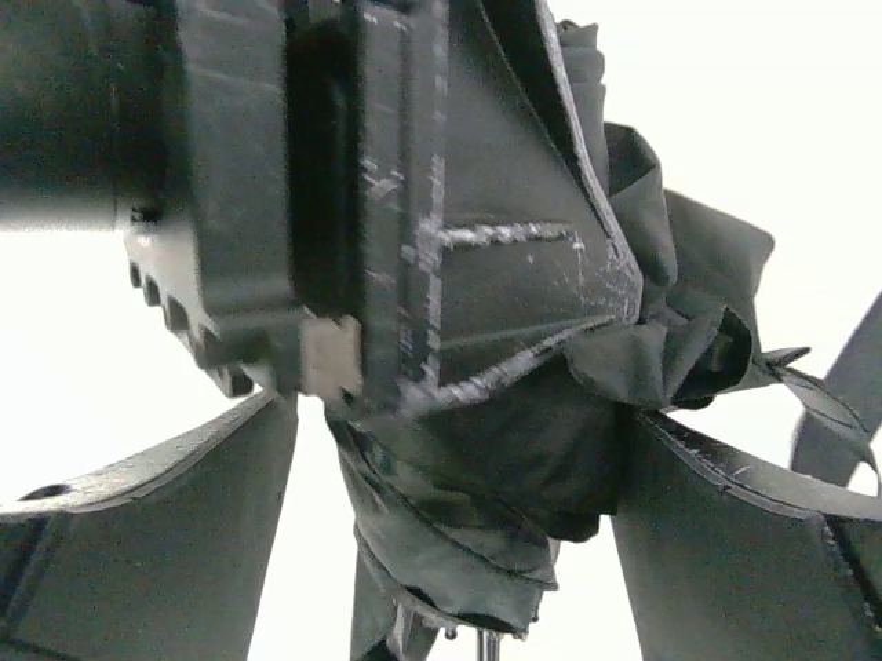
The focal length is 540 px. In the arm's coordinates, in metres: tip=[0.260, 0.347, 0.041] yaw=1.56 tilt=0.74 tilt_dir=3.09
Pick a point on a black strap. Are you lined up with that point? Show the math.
Black strap: pixel (852, 382)
Spot straight below the gripper: (442, 396)
Offset right in the picture ≈ 0.152 m
Offset up in the picture ≈ -0.009 m (as if seen from straight overhead; perspective puts the point's pixel above the landing spot)
Picture right, in the arm's axes = (cos(yaw), sin(yaw)) = (cos(1.56), sin(1.56)) = (0.011, 1.000)
Picture up, in the arm's axes = (-sin(yaw), cos(yaw)) = (-1.000, 0.011)
Move = offset right × picture right + offset up × picture up = 0.152 × (0.011, 1.000) + (-0.009) × (-1.000, 0.011) = (0.011, 0.152) m
Target = tip + move = (0.260, 0.347) + (0.011, 0.152) = (0.271, 0.499) m
Length of the move = √(0.011² + 0.152²) = 0.152 m
Lined up (within 0.02 m)? 0.152 ≥ 0.02, so no
